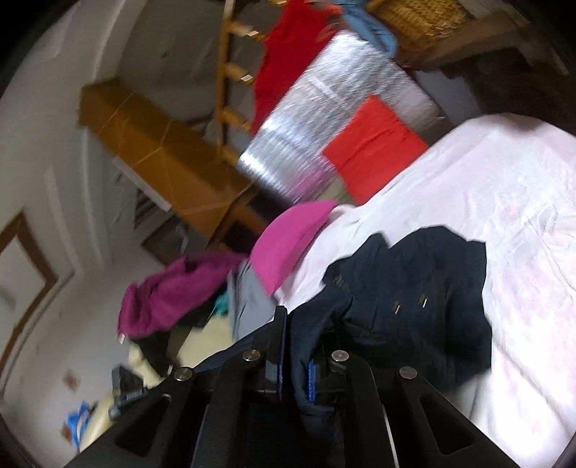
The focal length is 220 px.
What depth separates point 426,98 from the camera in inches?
25.53

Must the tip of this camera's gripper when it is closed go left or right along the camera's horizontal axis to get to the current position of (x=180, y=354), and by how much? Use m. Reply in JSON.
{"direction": "left", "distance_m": 0.486}

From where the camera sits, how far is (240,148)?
123.6cm

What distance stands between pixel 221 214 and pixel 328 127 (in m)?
0.725

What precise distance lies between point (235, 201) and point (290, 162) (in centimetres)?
36.0

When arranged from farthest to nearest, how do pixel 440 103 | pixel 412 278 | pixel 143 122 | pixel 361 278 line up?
pixel 143 122 → pixel 440 103 → pixel 361 278 → pixel 412 278

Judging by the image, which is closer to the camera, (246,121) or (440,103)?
(440,103)

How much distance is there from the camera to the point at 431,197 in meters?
0.425

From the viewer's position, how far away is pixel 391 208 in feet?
1.869

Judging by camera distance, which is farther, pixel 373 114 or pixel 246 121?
pixel 246 121

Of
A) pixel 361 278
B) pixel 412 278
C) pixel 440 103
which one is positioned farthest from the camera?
pixel 440 103

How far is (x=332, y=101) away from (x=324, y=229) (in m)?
0.618

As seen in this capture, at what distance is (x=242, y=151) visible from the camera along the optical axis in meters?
1.226

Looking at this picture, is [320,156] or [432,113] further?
[320,156]

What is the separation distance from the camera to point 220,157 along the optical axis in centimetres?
125.3

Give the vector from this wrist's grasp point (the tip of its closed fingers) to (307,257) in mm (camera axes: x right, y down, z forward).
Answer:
(59, -25, 669)

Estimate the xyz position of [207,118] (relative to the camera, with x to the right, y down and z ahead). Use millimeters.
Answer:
(-1631, -2632, 3493)

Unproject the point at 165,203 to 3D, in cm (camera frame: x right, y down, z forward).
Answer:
(-84.0, -33.9, 127.8)

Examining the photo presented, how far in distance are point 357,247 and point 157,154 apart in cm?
122.8

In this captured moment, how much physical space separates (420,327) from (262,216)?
1100 mm

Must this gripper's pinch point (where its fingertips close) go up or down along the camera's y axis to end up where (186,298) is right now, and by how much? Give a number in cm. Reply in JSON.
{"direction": "down", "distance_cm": 15.9}

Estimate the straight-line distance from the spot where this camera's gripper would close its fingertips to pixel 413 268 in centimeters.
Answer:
22.9

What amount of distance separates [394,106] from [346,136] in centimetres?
27.6

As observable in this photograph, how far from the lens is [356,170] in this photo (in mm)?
843

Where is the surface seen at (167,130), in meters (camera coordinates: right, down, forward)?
(-0.817, -0.817, 1.123)

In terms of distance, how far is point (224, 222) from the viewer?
1209 millimetres

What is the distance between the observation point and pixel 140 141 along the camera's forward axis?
102.1 centimetres
